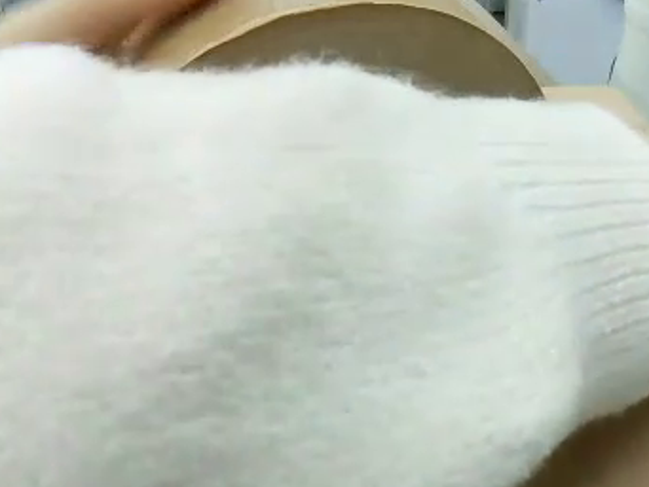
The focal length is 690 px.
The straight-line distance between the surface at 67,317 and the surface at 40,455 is 1.5 cm.
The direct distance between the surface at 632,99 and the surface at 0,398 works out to 71.5 cm.
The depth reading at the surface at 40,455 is 6.3 cm.
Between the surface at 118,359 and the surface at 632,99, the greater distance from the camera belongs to the surface at 632,99.
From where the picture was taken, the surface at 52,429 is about 6.4 cm away.
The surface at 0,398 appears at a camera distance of 6.3 cm.
